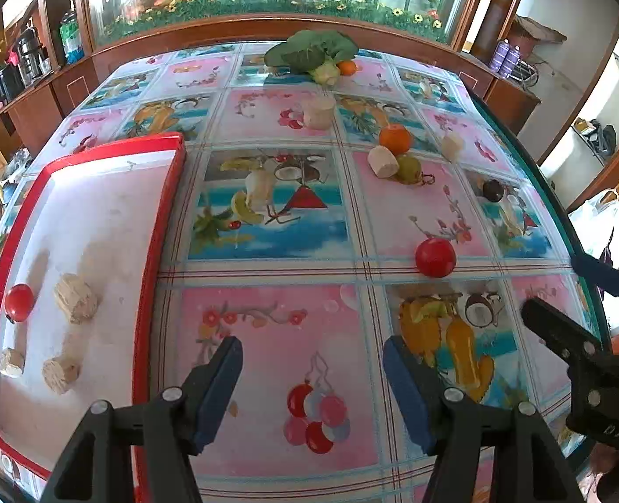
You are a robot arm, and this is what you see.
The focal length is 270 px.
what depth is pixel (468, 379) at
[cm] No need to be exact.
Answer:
roughly 16 cm
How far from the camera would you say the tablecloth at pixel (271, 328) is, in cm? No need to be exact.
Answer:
roughly 16 cm
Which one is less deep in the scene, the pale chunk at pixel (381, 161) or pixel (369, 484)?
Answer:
pixel (369, 484)
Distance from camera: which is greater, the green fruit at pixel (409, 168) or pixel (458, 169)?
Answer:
pixel (458, 169)
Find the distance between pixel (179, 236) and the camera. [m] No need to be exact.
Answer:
roughly 0.19 m
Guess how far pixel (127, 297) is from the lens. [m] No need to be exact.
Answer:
roughly 0.16 m
